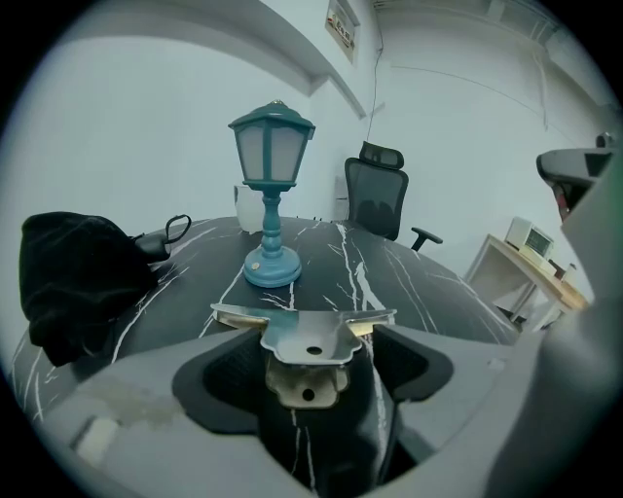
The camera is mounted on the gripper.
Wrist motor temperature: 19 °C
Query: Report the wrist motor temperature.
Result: The wrist motor temperature is 19 °C.
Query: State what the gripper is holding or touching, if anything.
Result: The gripper isn't holding anything.
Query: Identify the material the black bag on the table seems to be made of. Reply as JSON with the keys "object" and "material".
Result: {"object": "black bag", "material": "soft fabric"}
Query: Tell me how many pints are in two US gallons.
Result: 16 pints
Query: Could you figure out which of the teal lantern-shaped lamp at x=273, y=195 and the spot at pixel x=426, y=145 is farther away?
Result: The spot at pixel x=426, y=145
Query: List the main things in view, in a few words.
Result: Lantern-shaped lamp, black bag, marble-patterned table, office chair, gripper
